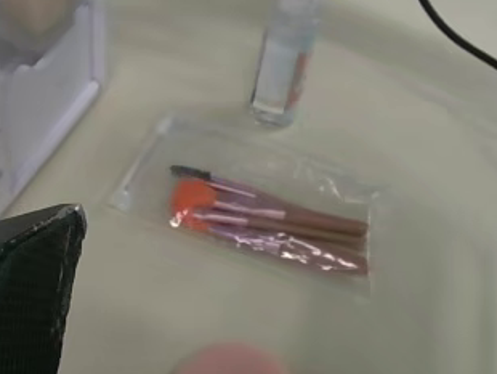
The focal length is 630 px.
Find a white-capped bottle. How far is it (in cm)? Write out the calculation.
Pixel: (290, 37)
Edge pixels: (263, 41), (309, 53)
Span in pixels = sqrt((309 - 263)**2 + (53 - 41)**2) = 48 px
Real span ~ 3.1 cm
Depth = focal length * real span / span in pixels = 630 * 3.1 / 48 = 40.7 cm
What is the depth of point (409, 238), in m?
0.367
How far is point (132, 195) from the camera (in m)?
0.366
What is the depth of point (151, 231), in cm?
34.7
